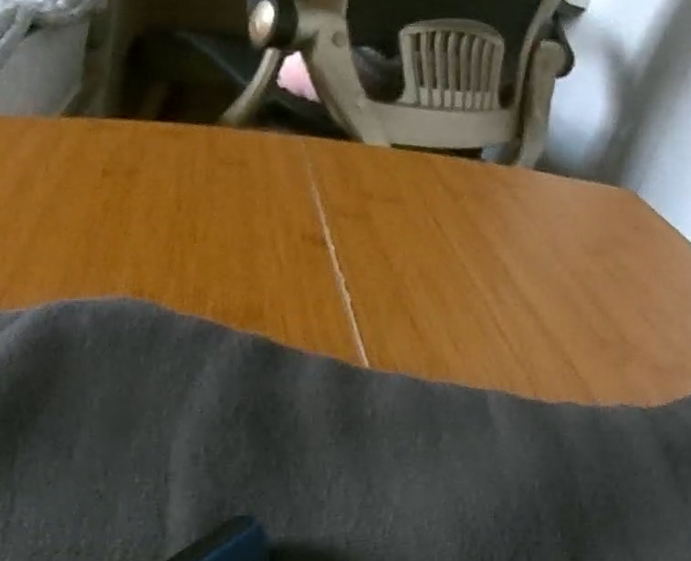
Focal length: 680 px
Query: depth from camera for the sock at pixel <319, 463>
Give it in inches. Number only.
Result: 6.7
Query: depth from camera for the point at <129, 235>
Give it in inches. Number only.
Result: 11.7
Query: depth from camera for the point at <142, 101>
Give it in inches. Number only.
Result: 61.7
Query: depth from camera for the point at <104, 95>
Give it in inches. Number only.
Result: 50.7
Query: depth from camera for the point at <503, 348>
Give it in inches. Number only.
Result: 10.7
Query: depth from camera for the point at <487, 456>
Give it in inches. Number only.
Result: 7.1
